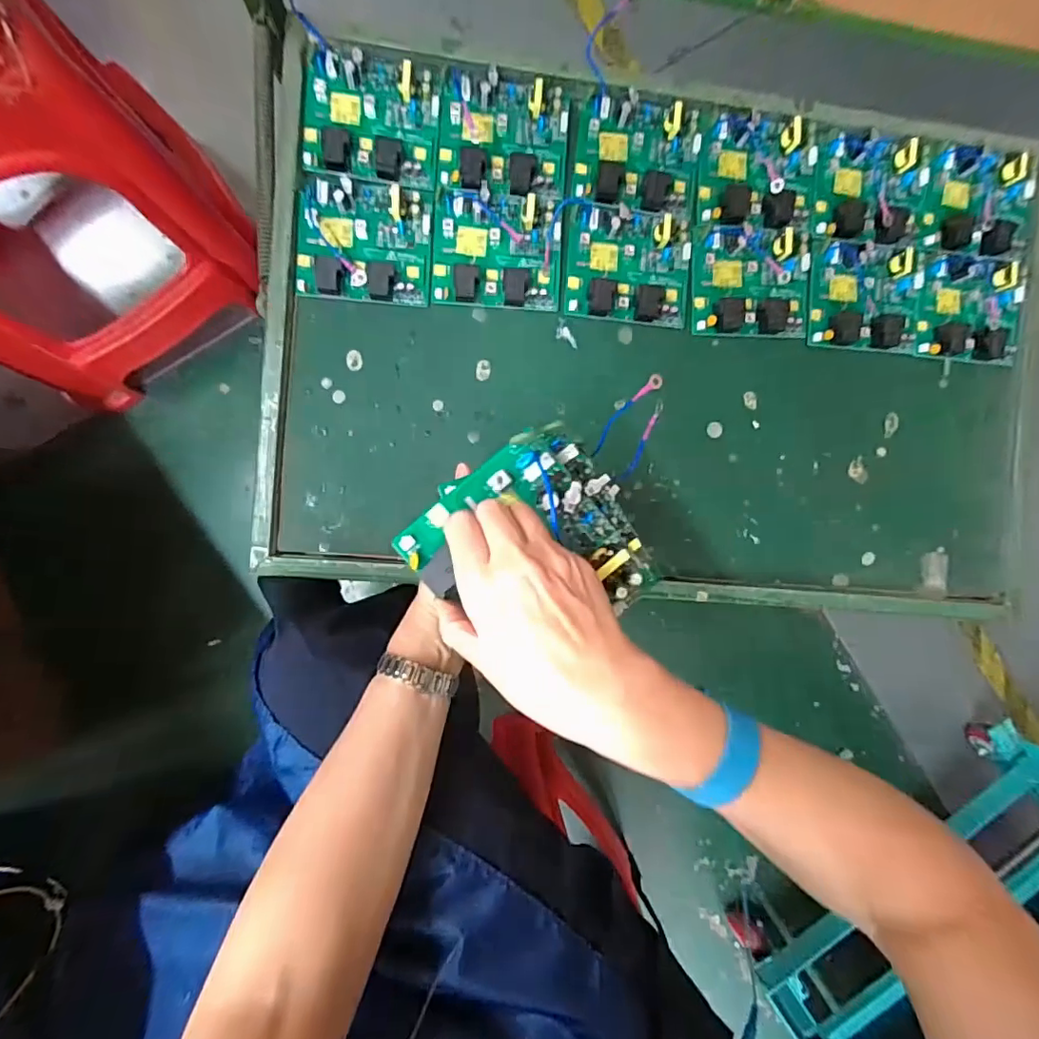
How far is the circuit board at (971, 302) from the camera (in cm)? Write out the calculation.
Edge pixels: (920, 308), (1021, 308)
Physical size ~ 11.2 cm
Size in the image = 1021 - 920 = 101 px
Focal length ~ 540 px
Distance = focal length * physical size / size in the image = 540 * 11.2 / 101 = 59.9 cm
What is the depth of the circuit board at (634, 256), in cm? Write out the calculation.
Edge pixels: (623, 202), (623, 321)
Physical size ~ 12.4 cm
Size in the image = 321 - 202 = 119 px
Distance = focal length * physical size / size in the image = 540 * 12.4 / 119 = 56.3 cm
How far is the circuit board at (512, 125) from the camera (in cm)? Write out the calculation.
Edge pixels: (438, 133), (567, 132)
Physical size ~ 13.1 cm
Size in the image = sqrt((567 - 438)**2 + (133 - 132)**2) = 129 px
Distance = focal length * physical size / size in the image = 540 * 13.1 / 129 = 54.8 cm
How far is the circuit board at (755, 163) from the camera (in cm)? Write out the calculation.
Edge pixels: (764, 112), (764, 229)
Physical size ~ 12.3 cm
Size in the image = 229 - 112 = 117 px
Distance = focal length * physical size / size in the image = 540 * 12.3 / 117 = 56.8 cm
